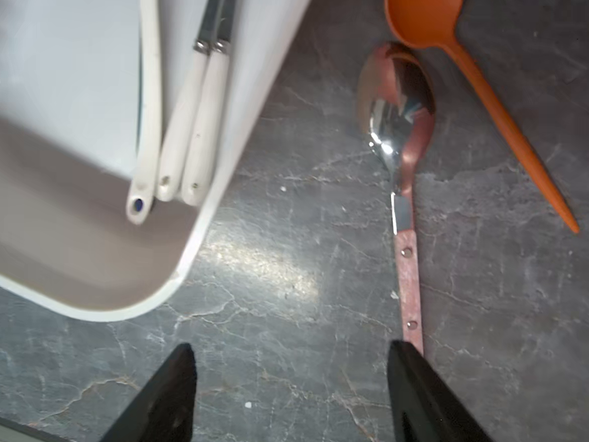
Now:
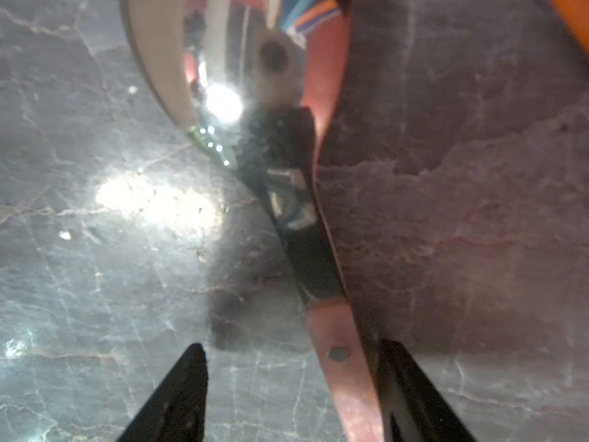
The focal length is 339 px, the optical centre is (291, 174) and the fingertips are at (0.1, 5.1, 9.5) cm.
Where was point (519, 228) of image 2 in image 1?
[482, 211]
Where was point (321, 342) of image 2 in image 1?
[400, 247]
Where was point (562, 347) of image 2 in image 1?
[498, 273]
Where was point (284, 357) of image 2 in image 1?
[370, 265]
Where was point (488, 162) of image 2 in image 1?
[471, 180]
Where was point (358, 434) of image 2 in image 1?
[407, 301]
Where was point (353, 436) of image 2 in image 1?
[404, 302]
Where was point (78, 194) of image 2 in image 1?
[297, 170]
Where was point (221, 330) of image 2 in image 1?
[342, 247]
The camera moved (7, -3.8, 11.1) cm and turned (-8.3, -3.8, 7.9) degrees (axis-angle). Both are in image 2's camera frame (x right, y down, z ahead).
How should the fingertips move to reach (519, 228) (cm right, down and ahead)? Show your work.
Match in image 1: (482, 211)
Lens distortion: small
Without the rotation = (482, 211) rotated by (8.3, 3.8, -7.9) degrees = (513, 133)
Disparity in y = 133 - 228 = -95 px
Pixels from centre = 133 - 174 = -41 px
Depth = (focal length * move down - pixels from centre * move ahead) / disparity = (339 * (-3.8) - (-41) * 11.1) / (-95) = (-1288.2 - (-455.1)) / (-95) = -833.1 / (-95) = 8.8 cm
Right of the camera = (x - centre x) * depth / focal length = (519 - 291) * 8.8 / 339 = 5.9 cm
Down from the camera = (y - centre y) * depth / focal length = (228 - 174) * 8.8 / 339 = 1.4 cm
From the fingertips = (right, down, depth) - fingertips = (5.9, 1.4, 8.8) - (0.1, 5.1, 9.5) = (5.8, -3.7, -0.7) cm
If I closed now, would that point be between the fingertips? no
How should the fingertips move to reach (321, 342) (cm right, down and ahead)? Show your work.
Match in image 1: (400, 247)
Lens distortion: small
Without the rotation = (400, 247) rotated by (8.3, 3.8, -7.9) degrees = (429, 181)
Disparity in y = 181 - 342 = -161 px
Pixels from centre = 181 - 174 = 7 px
Depth = (focal length * move down - pixels from centre * move ahead) / disparity = (339 * (-3.8) - 7 * 11.1) / (-161) = (-1288.2 - 77.7) / (-161) = -1365.9 / (-161) = 8.5 cm
Right of the camera ≈ 0.7 cm
Down from the camera ≈ 3.9 cm
From the fingertips = (right, down, depth) - fingertips = (0.7, 3.9, 8.5) - (0.1, 5.1, 9.5) = (0.6, -1.2, -1.0) cm
If I closed now, would that point be between the fingertips? maybe
